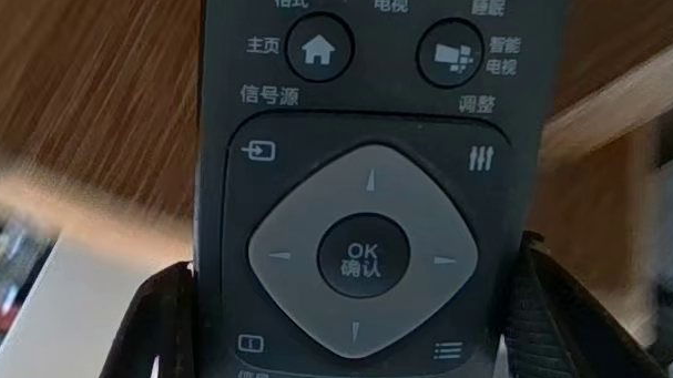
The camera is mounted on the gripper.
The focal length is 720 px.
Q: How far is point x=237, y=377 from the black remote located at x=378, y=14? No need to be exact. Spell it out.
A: Fifty-seven millimetres.
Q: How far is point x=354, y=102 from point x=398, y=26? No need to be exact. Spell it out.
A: Twelve millimetres.
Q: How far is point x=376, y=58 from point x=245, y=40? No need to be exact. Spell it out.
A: Eighteen millimetres.
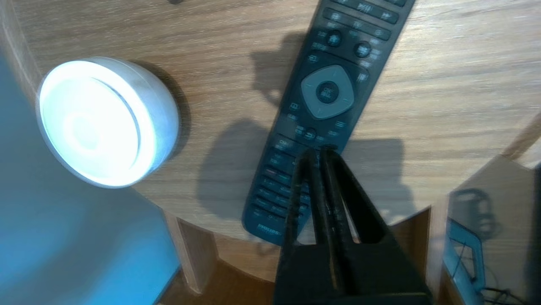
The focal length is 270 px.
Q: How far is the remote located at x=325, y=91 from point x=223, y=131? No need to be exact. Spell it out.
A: Ninety-one millimetres.
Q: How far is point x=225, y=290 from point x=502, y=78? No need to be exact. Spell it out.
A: Three hundred fifty-eight millimetres.
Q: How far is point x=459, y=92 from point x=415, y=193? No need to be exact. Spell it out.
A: Seventy-four millimetres.
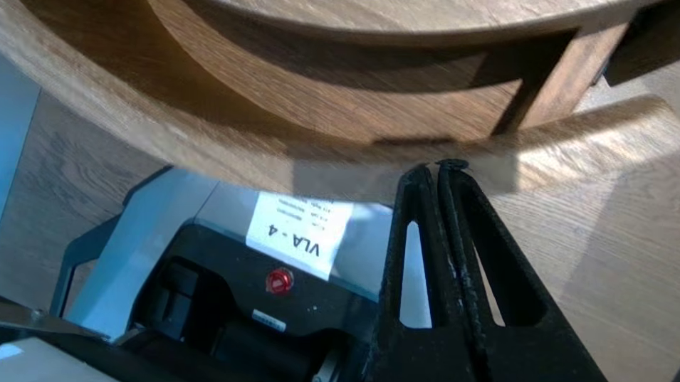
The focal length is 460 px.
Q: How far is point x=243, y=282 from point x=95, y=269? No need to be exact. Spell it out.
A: Two hundred twenty-one millimetres.
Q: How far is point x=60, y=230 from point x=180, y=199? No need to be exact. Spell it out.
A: Five hundred millimetres.
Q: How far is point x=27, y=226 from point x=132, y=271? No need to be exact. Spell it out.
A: Five hundred one millimetres.
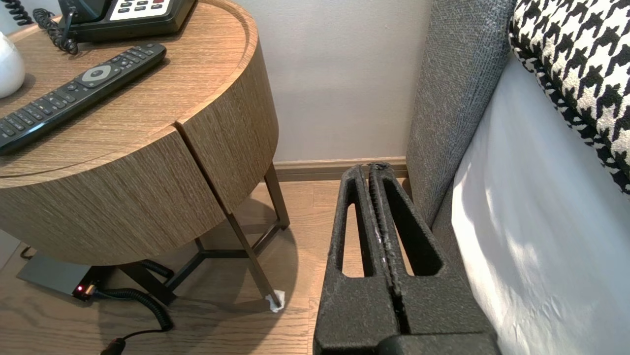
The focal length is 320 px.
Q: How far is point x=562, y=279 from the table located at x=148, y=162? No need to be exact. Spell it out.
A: Four hundred sixty-four millimetres.
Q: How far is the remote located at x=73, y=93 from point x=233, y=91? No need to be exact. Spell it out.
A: One hundred seventy millimetres.
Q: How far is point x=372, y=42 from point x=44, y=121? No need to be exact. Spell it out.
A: Five hundred sixty-eight millimetres.
